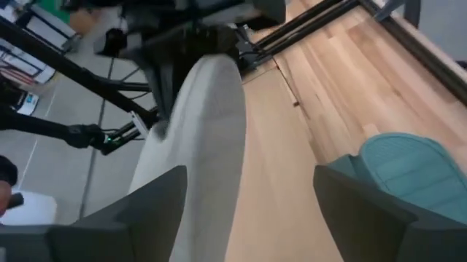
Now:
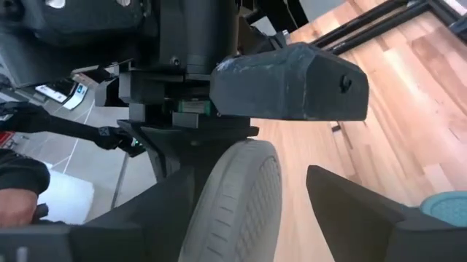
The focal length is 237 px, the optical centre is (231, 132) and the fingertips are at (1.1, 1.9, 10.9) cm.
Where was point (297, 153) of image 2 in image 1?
[265, 124]
